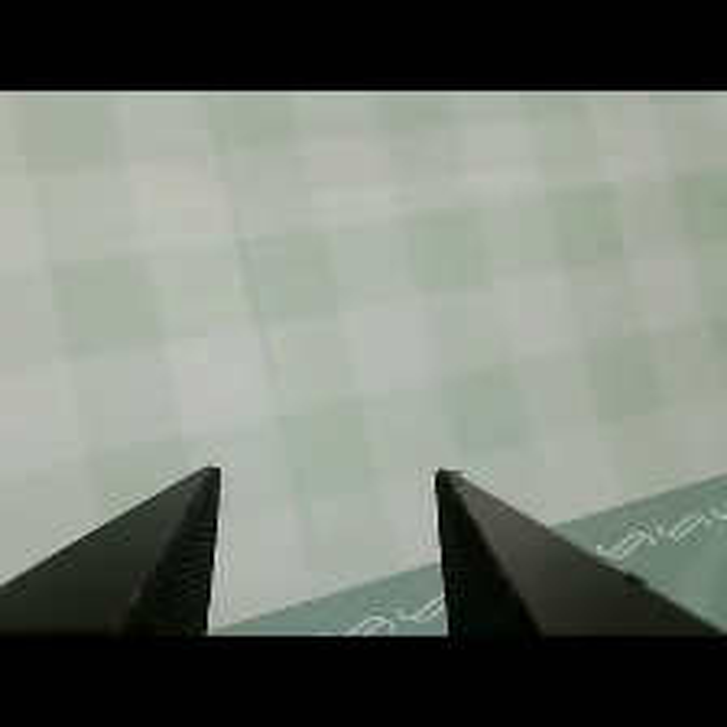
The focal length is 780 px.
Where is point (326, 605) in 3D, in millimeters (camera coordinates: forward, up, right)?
(328, -97, -5)

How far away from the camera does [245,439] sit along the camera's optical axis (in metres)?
0.33

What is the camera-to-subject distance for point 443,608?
34.2 cm

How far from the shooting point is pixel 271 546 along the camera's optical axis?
0.33 m

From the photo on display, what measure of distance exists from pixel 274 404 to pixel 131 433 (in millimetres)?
60

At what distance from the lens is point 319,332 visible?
0.34 meters

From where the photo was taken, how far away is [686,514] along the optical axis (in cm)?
38.5

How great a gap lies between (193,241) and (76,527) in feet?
0.41

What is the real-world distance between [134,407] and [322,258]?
10.5 cm

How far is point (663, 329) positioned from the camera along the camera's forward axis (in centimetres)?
39.7

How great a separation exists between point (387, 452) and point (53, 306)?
153 millimetres

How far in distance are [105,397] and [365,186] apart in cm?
15.0

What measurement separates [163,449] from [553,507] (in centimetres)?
18.1

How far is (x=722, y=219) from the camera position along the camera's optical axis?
0.42m

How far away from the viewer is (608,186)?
1.309ft

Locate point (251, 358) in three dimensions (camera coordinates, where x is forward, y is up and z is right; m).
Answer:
(0.333, 0.007, -0.037)

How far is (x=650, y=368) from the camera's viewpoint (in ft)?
1.28

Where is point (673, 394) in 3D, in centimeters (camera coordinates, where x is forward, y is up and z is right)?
(39.3, -0.9, 16.9)
